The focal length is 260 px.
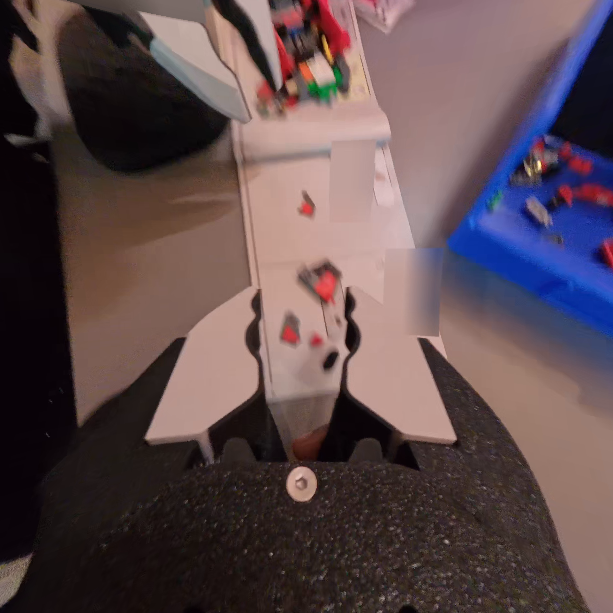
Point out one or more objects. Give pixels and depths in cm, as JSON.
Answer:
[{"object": "model", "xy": [312, 66], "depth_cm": 21.5}]

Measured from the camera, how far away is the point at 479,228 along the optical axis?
0.473 feet

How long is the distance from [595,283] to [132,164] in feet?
1.041

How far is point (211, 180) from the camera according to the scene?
21.3cm

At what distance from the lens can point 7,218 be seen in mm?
189

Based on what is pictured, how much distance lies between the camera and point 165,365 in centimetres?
8.0

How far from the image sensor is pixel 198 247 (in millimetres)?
199

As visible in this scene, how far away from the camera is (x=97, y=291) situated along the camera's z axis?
0.631 ft

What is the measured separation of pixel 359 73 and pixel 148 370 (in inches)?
11.68

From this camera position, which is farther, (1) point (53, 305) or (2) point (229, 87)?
(1) point (53, 305)

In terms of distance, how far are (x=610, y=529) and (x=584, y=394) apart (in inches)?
3.01

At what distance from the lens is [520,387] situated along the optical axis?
0.565 ft

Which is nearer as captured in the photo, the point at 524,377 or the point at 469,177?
the point at 524,377

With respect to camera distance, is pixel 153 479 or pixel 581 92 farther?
pixel 581 92

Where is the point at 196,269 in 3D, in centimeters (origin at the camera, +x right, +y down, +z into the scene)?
(-8.4, -2.8, 19.5)

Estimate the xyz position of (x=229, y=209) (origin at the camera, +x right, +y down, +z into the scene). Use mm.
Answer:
(-62, -78, 206)

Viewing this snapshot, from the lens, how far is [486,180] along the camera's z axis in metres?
0.210
